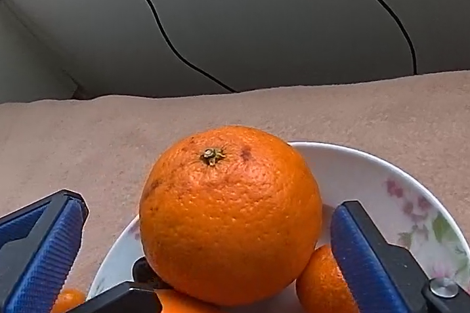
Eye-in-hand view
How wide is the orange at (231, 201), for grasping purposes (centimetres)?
6.8
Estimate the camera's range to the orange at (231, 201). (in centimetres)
13.4
